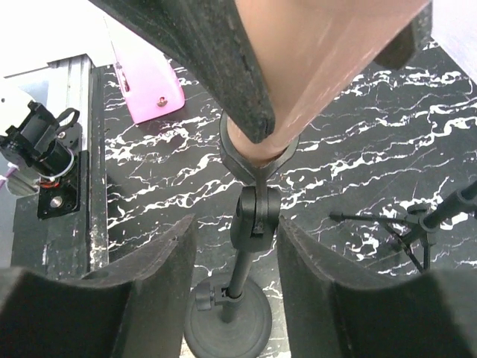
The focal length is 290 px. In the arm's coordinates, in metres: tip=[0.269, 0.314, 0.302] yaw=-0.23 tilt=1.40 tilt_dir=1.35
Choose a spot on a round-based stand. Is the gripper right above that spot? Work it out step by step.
Round-based stand: pixel (212, 338)
Going straight down, the gripper lands at: (235, 220)
Offset right in the image: about -0.055 m
Offset up in the image: about -0.041 m
Image right, in the arm's axes = (cos(yaw), sin(yaw)) = (cos(-0.23), sin(-0.23)) = (0.974, -0.228)
Image up, in the arm's axes = (-sin(yaw), cos(yaw)) = (0.228, 0.974)
Move = offset right * image right + offset up * image up = -0.055 * (0.974, -0.228) + (-0.041) * (0.228, 0.974) = (-0.063, -0.027) m
Goal = tip + move = (0.269, 0.314) + (-0.063, -0.027) = (0.206, 0.287) m
Length of the move = sqrt((-0.063)^2 + (-0.027)^2) = 0.069 m
Lined up (within 0.02 m)? 0.069 >= 0.02, so no
